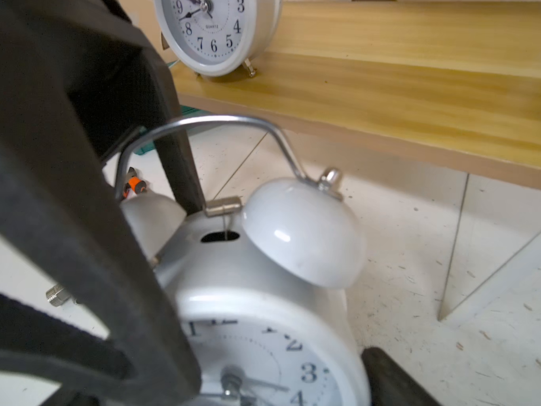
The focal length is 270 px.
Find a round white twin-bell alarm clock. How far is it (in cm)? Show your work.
Location: (218, 20)
Opposite edges: (161, 29), (275, 29)
Size in the image = 275 − 161 = 114 px
Actual size ≈ 8.5 cm
Depth = focal length × actual size ÷ size in the image = 270 × 8.5 ÷ 114 = 20.1 cm
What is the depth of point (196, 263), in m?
0.074
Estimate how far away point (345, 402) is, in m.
0.072
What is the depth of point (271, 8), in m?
0.186
